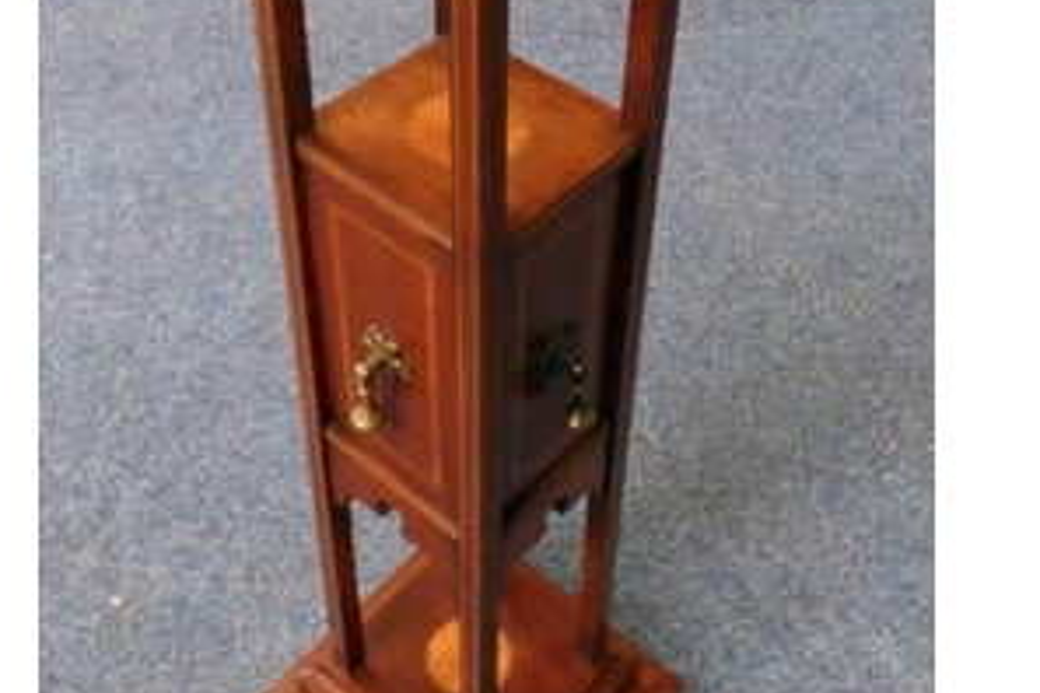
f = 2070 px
How far does the camera sit from the cabinet section? -> I'd say 1.4 m.
what is distance of the spot at pixel column 905, row 649 to the camera -> The spot at pixel column 905, row 649 sits about 2.0 m away.
Camera-to-spot at pixel column 152, row 684 range? -> 1.9 m from the camera.
Can you tell how far the spot at pixel column 197, row 649 is from the camera? -> 2.0 m from the camera.
For the log: distance between the cabinet section seen at column 414, row 278 and the spot at pixel column 197, row 649? -> Estimated: 0.7 m.
Depth to the spot at pixel column 726, row 344, please. -> I'd estimate 2.3 m.
